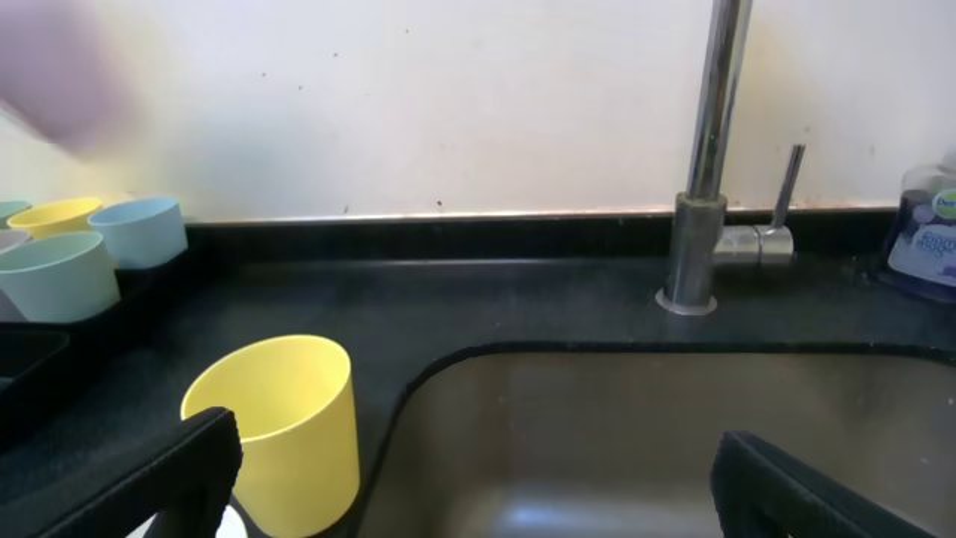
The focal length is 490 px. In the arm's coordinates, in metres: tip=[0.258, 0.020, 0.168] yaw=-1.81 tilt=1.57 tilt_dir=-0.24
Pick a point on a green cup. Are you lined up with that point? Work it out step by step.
Green cup: at (60, 277)
Where the gripper would land if it went straight down: below the image
Gap right in the image ≈ -0.336 m
Gap up in the image ≈ 0.254 m
Image right, in the arm's axes = (cos(yaw), sin(yaw)) = (cos(-1.81), sin(-1.81)) = (-0.237, -0.972)
Image up, in the arm's axes = (-sin(yaw), cos(yaw)) = (0.972, -0.237)
Move = gap right × image right + gap up × image up = -0.336 × (-0.237, -0.972) + 0.254 × (0.972, -0.237) = (0.327, 0.266) m
Goal = tip + move = (0.258, 0.020) + (0.327, 0.266) = (0.585, 0.286) m
Length of the move = √(0.327² + 0.266²) = 0.422 m
Lined up (within 0.02 m)? 0.422 ≥ 0.02, so no
